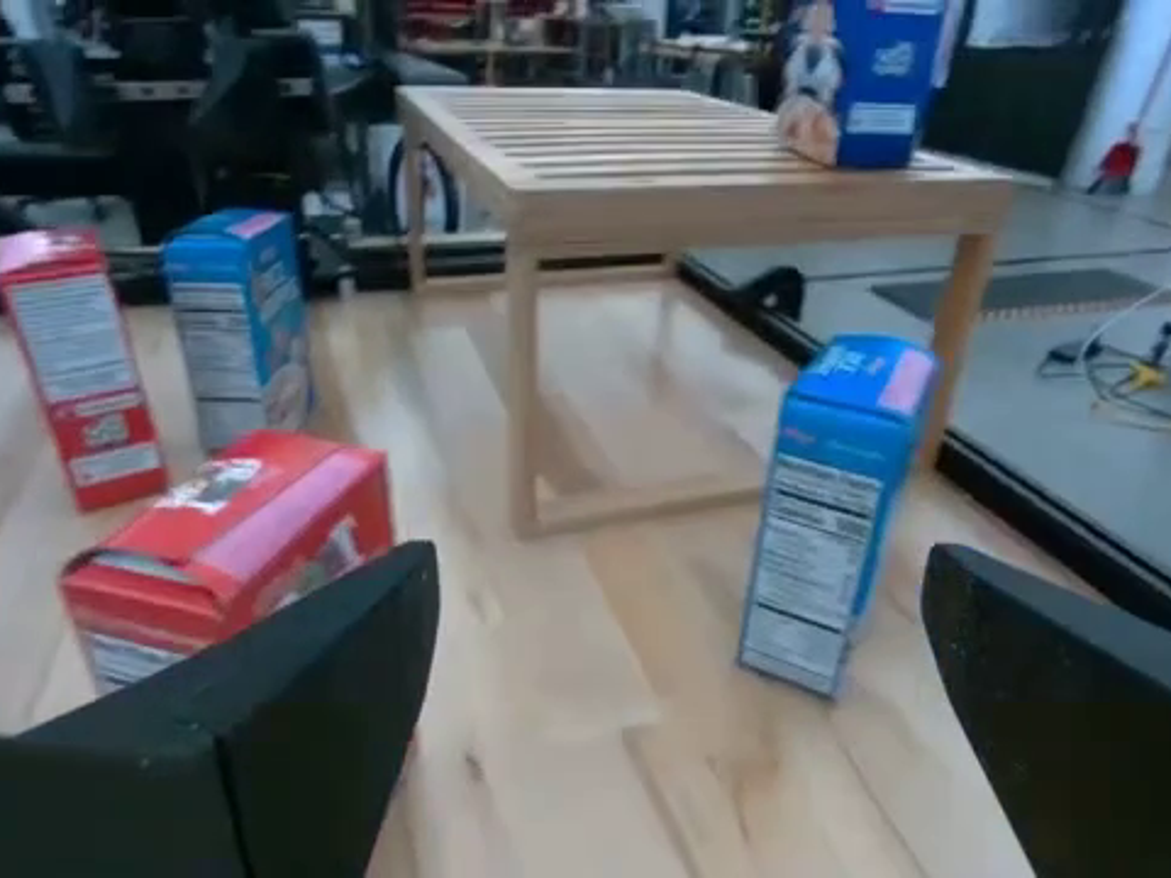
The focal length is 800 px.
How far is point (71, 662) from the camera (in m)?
0.291
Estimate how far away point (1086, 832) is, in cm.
7.6
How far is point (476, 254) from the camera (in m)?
0.743
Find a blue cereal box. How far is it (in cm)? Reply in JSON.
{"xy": [855, 403], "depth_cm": 26.1}
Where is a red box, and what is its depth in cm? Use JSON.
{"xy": [47, 264], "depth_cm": 33.7}
